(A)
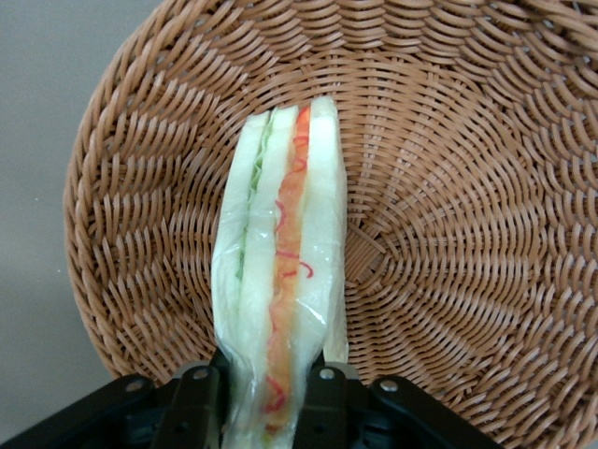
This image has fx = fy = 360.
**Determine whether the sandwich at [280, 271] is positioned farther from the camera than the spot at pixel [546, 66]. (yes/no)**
no

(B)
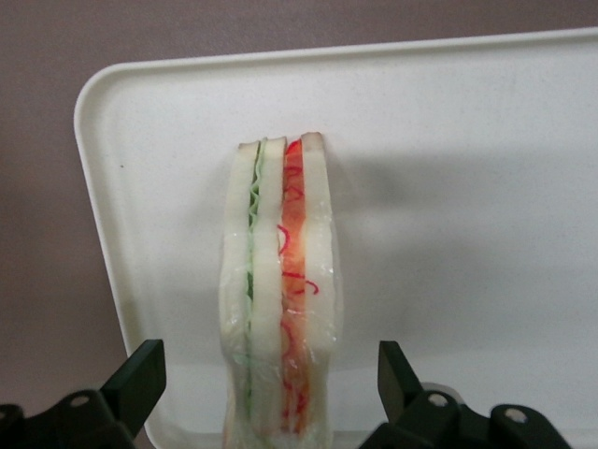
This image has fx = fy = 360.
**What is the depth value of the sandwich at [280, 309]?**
Approximately 134 mm.

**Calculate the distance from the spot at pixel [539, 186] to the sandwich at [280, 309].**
Around 165 mm, point to point.

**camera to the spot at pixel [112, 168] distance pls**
I'd estimate 209 mm.

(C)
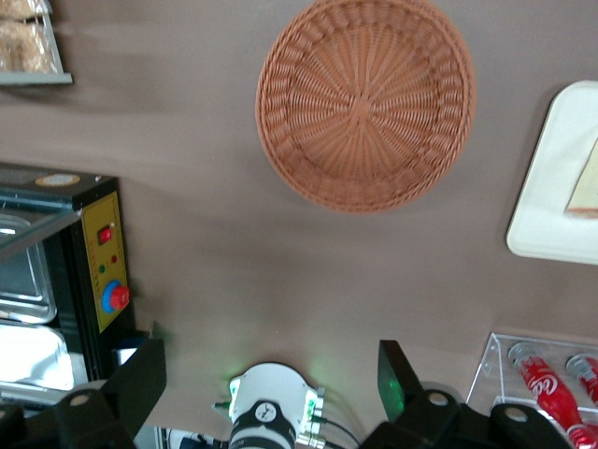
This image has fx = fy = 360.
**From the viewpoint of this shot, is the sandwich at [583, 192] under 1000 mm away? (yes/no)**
yes

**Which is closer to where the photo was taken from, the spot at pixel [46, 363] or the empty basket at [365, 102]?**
the empty basket at [365, 102]

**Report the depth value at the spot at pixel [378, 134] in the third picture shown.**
The spot at pixel [378, 134] in the third picture shown sits about 541 mm away.

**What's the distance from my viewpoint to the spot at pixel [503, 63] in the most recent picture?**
Its depth is about 499 mm.

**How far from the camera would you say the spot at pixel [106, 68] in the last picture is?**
Roughly 560 mm.

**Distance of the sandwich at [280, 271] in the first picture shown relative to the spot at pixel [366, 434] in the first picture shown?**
I'd say 58 mm.

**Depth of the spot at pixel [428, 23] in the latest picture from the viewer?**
446 mm, roughly.

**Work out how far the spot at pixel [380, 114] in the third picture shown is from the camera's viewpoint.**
Approximately 530 mm.

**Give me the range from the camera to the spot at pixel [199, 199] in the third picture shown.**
Around 630 mm.

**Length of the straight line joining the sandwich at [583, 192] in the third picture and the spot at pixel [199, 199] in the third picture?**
approx 615 mm

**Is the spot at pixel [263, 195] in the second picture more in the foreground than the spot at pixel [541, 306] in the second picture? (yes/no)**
yes

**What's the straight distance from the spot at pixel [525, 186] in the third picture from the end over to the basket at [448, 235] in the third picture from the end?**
That's roughly 47 mm.

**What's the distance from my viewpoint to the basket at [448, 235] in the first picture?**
I'd say 204 mm.

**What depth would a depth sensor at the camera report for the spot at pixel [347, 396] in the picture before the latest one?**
Its depth is about 249 mm.

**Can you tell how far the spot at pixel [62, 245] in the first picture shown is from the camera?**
About 246 mm from the camera.

